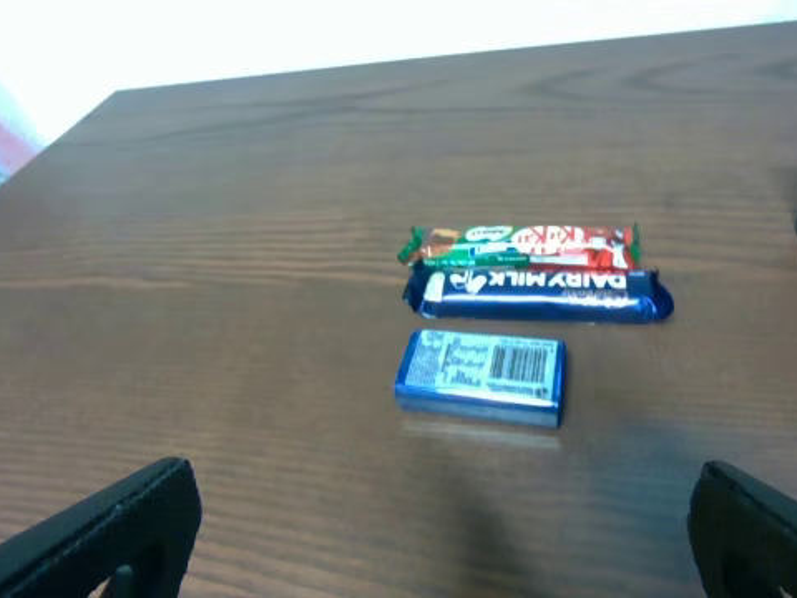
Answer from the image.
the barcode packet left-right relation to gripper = Right.
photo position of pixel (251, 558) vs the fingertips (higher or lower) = Lower.
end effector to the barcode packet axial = 13.7 cm.
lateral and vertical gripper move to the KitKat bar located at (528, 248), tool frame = 5.2 cm right, then 3.9 cm down.
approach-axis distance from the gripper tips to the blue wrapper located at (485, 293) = 19.6 cm.
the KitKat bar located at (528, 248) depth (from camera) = 31.1 cm.
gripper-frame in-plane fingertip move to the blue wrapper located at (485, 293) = 2.6 cm right, then 5.5 cm down.
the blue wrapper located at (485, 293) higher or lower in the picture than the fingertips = Higher.
